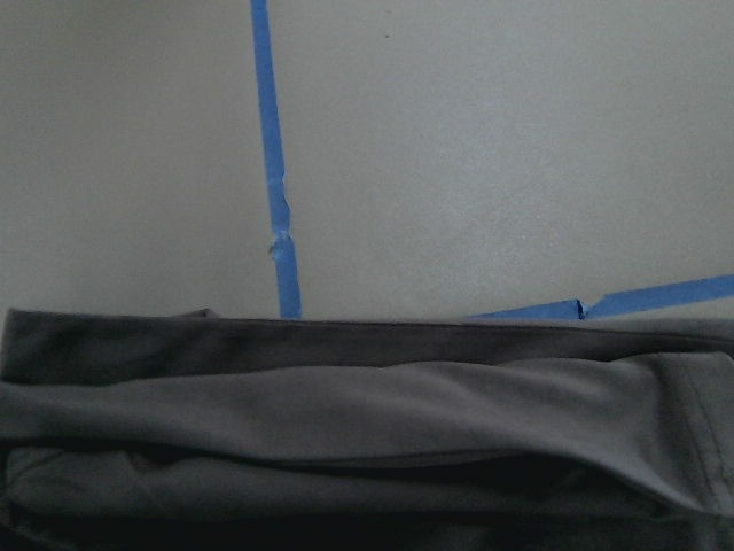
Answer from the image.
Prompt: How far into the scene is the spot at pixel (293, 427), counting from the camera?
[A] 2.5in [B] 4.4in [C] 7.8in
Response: C

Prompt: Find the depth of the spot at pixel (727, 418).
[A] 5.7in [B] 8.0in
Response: B

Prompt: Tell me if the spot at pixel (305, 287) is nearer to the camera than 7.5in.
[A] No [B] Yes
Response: A

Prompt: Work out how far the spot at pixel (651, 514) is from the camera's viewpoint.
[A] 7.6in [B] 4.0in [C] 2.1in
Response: A

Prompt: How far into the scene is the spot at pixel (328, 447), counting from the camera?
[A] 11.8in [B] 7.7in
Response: B

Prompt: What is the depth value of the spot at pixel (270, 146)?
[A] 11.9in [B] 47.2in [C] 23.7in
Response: A

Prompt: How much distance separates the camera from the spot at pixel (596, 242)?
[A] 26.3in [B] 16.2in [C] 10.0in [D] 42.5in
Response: C

